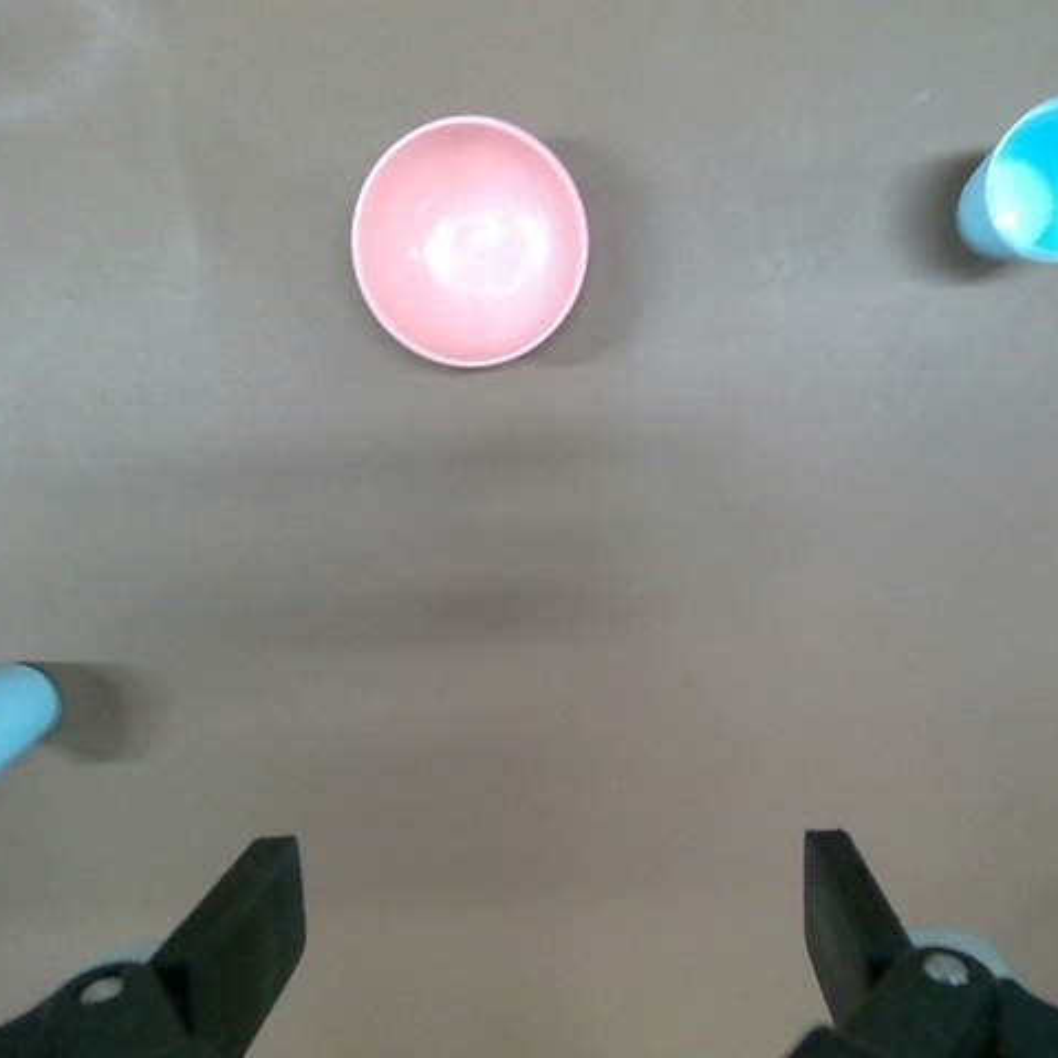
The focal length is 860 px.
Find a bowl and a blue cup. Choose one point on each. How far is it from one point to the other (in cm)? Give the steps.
Bowl: at (468, 214), depth: about 51.1 cm
Blue cup: at (1052, 197), depth: about 49.0 cm
Difference in the image plane: about 34.2 cm
Depth difference = 51.1 - 49.0 = 2.1 cm
Distance = sqrt(difference in the image plane^2 + depth difference^2) = sqrt(34.2^2 + 2.1^2) = 34.3 cm
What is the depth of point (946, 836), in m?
0.581
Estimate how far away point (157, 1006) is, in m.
0.099
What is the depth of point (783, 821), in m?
0.587
